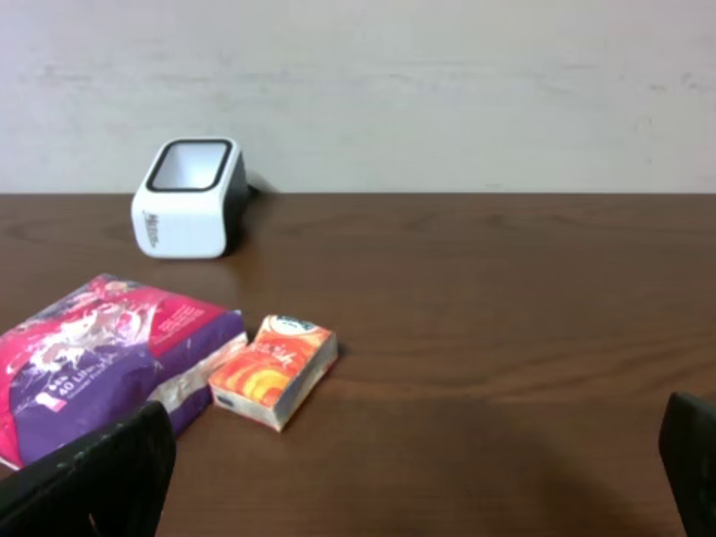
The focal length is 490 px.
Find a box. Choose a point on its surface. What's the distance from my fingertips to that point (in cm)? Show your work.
Where the fingertips would meet: at (407, 444), depth ≈ 9.5 cm
Box: at (261, 382), depth ≈ 29.2 cm
Ahead = object depth - fingertip depth = 29.2 - 9.5 = 19.7 cm
Right of the fingertips ≈ -8.9 cm
Down from the fingertips ≈ 3.5 cm
Straight-line distance = √(ahead² + right² + down²) = √(19.7² + (-8.9)² + 3.5²) = 21.9 cm
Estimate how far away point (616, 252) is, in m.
0.470
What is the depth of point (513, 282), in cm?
42.8
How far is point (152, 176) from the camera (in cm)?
46.0
